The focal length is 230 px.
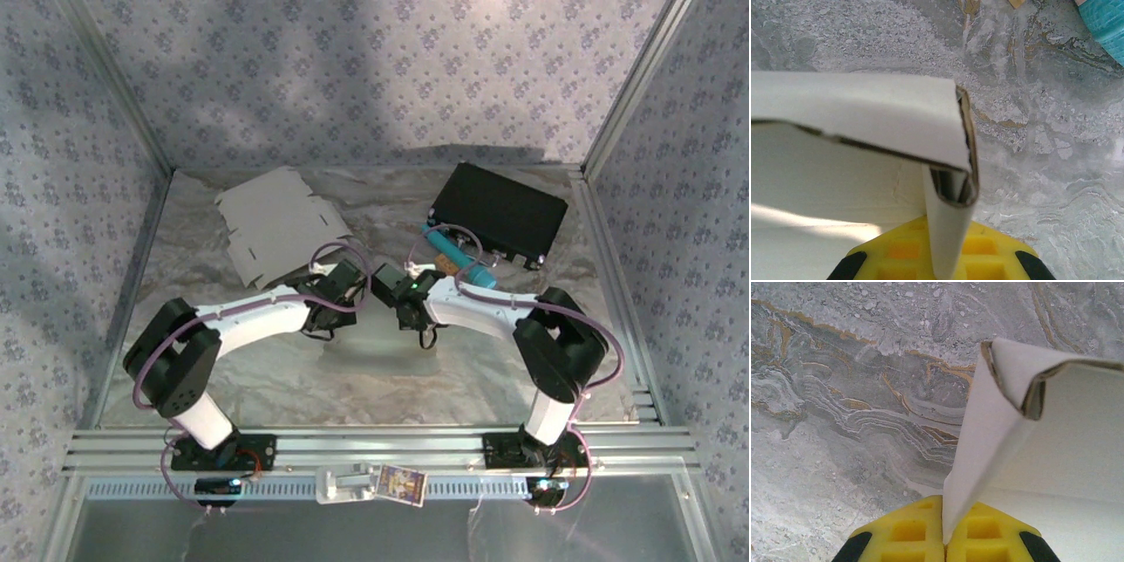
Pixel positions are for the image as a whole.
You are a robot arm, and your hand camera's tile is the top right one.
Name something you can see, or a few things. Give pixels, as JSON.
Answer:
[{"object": "doubled-over wall", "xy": [946, 233]}]

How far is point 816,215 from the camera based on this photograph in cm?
11.9

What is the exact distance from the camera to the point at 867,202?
122 millimetres

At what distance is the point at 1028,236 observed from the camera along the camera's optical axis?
151 millimetres

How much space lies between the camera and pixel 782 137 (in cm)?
10.7

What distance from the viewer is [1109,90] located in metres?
0.162

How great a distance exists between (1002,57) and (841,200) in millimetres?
128

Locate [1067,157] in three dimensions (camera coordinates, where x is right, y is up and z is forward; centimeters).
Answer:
(9.0, -1.2, 15.6)

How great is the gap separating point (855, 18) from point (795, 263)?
14.0 cm

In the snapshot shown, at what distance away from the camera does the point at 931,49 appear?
13.8 cm

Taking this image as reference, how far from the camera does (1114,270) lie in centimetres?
16.3

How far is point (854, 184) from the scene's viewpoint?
118 mm

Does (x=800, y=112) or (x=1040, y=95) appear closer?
(x=800, y=112)

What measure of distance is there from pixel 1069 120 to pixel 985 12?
0.301 feet

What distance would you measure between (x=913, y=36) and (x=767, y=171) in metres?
0.106

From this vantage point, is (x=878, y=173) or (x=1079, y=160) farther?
(x=1079, y=160)

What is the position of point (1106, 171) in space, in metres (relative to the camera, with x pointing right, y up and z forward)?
(0.122, -0.022, 0.162)

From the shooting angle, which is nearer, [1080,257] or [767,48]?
[767,48]
